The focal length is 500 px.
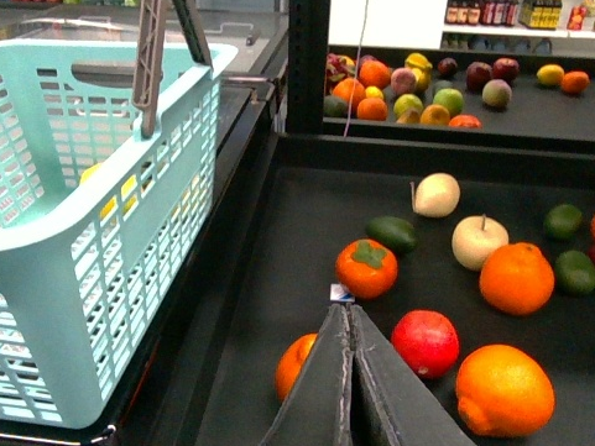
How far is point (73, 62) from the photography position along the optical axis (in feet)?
1.776

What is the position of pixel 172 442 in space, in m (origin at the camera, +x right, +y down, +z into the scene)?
(-0.111, 0.196, 0.439)

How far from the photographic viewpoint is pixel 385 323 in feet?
2.181

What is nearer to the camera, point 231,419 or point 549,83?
point 231,419

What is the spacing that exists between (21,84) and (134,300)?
1.094ft

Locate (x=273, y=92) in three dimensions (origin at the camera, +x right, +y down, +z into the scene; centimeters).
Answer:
(-4.9, -27.5, 103.0)

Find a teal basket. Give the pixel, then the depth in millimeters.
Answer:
(41, 201), 602 millimeters

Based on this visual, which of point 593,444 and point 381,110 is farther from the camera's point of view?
point 381,110

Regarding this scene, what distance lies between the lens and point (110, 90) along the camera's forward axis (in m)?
0.554

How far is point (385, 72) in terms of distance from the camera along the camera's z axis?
1.494 metres

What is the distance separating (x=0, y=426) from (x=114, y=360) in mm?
88

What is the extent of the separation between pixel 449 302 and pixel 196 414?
0.386 m

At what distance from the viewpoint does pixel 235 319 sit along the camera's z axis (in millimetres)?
662

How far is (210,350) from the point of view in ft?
1.820

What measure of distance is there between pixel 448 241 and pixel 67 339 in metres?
0.677

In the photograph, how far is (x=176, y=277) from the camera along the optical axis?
501mm

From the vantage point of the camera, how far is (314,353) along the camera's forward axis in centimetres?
8.2

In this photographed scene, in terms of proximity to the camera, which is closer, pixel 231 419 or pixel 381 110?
pixel 231 419
